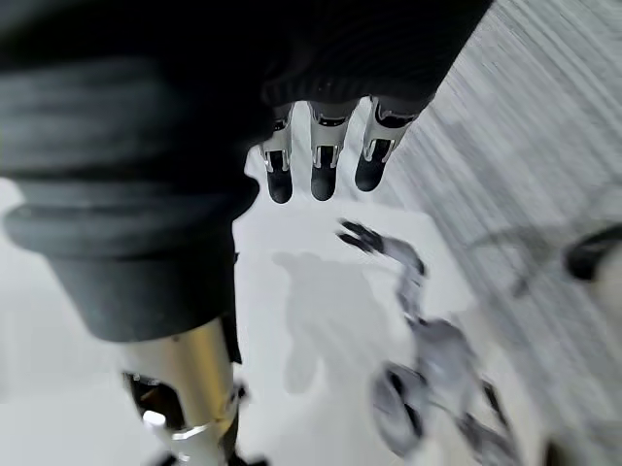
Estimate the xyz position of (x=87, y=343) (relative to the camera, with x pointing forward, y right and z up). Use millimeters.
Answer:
(158, -116, -54)

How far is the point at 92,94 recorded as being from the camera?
0.144ft

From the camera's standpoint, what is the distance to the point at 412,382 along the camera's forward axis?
296mm

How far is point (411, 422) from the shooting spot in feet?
0.870

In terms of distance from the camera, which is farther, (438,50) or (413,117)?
(413,117)

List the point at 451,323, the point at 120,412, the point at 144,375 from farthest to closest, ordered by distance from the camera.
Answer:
1. the point at 451,323
2. the point at 120,412
3. the point at 144,375

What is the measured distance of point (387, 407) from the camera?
257 millimetres

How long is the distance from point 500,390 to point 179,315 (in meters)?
0.454

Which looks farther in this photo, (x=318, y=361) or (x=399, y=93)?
(x=318, y=361)

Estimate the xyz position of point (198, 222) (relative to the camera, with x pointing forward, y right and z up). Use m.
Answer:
(0.057, -0.020, 0.004)

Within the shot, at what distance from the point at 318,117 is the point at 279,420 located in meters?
0.185

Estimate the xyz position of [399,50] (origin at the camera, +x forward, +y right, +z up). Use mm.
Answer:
(64, 21, 41)

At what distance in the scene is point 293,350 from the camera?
8.97 inches

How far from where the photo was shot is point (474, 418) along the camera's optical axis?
1.079 feet

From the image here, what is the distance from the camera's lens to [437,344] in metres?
0.363

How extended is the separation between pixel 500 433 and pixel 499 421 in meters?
0.013

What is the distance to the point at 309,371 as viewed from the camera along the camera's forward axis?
22.8 cm

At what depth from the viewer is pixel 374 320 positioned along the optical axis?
0.311m

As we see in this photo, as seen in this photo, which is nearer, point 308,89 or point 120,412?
point 308,89

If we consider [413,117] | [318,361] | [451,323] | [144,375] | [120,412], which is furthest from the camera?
[451,323]

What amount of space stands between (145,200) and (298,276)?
27.6cm

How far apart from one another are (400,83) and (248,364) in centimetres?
18.7

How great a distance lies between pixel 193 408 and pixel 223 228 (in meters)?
0.047
